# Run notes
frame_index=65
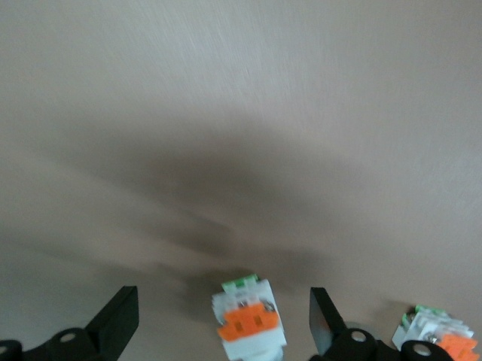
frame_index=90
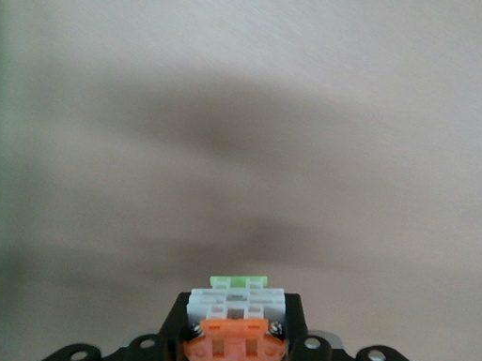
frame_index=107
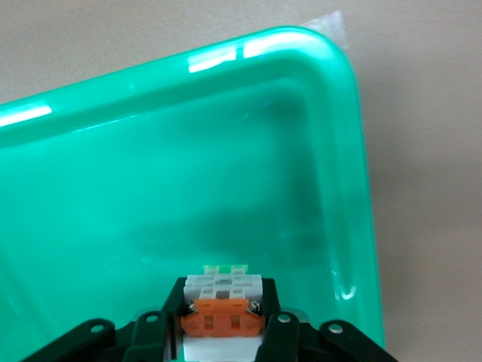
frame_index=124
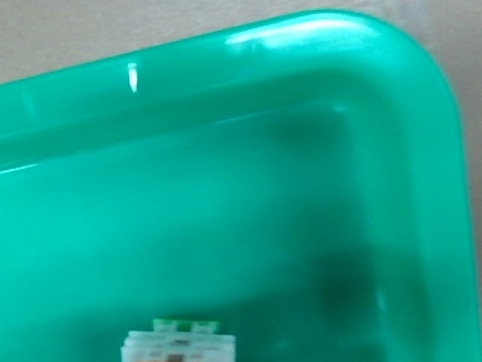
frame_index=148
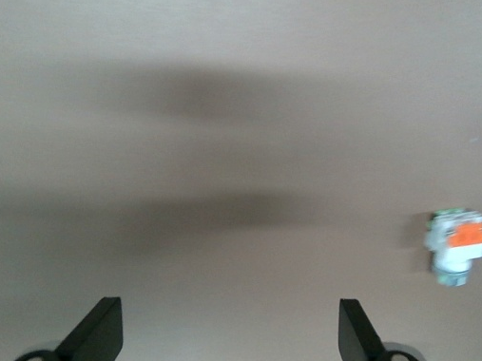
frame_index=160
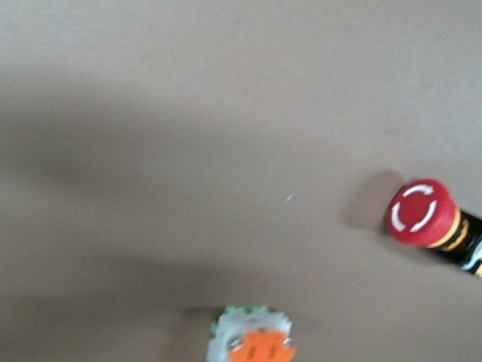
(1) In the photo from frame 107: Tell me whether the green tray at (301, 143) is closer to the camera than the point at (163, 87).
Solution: nope
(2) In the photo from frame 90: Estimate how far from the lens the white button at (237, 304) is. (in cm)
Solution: 13.6
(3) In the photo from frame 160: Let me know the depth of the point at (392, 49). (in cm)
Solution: 27.1
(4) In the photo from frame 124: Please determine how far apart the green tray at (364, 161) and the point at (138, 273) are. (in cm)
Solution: 8.5
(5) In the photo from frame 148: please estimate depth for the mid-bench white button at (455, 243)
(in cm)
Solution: 29.7
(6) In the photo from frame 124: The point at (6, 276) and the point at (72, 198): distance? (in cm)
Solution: 4.0
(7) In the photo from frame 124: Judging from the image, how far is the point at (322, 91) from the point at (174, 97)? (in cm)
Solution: 4.6
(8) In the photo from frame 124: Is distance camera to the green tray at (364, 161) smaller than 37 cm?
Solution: yep
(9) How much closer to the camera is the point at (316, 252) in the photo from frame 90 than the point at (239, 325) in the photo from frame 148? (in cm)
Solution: 9.9
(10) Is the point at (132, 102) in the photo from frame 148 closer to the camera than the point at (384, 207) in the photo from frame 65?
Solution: nope
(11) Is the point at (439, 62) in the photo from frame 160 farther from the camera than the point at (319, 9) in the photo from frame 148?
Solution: yep
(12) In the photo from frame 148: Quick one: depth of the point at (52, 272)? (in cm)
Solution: 29.5
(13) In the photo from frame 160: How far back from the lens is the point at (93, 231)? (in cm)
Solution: 24.1
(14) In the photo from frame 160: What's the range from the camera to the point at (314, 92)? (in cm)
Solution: 26.2
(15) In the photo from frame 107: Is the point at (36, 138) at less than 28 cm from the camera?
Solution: yep
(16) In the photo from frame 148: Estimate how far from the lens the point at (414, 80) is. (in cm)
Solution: 27.0
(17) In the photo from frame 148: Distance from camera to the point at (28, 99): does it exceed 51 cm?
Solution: nope
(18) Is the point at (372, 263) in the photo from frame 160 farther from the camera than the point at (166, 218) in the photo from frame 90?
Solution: yep
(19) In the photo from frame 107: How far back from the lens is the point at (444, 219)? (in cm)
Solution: 19.5
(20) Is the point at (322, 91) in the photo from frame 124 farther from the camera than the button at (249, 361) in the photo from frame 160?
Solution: nope
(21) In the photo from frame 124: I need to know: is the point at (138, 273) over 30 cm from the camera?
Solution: nope
